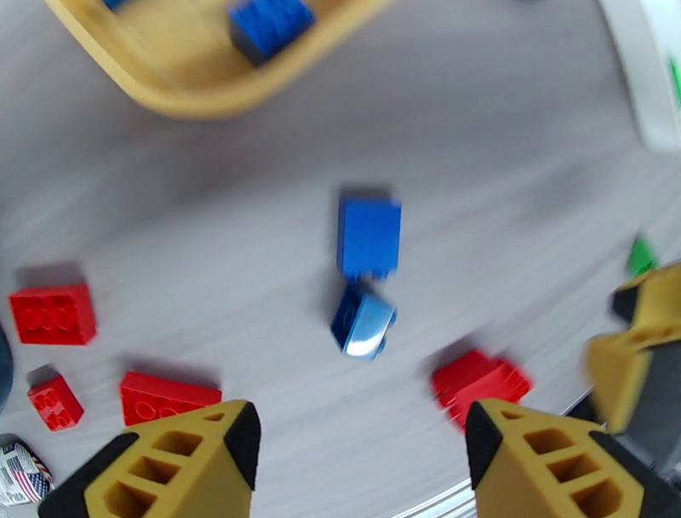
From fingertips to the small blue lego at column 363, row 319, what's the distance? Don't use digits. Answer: Nine centimetres.
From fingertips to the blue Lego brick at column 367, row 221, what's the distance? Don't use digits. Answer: Twelve centimetres.
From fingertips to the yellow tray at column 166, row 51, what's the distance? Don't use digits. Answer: Twenty centimetres.
